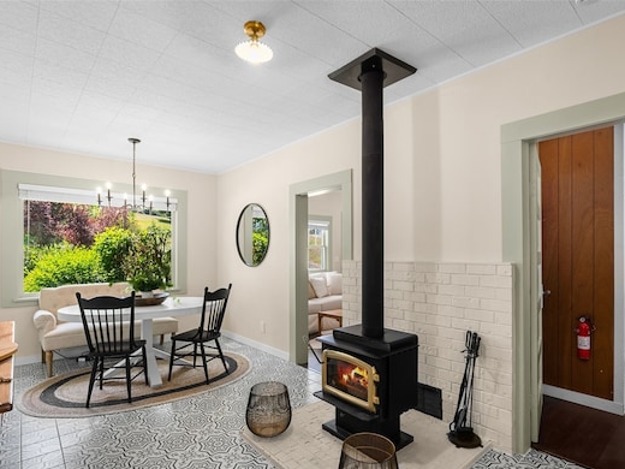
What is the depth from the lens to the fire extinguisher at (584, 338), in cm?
307.6
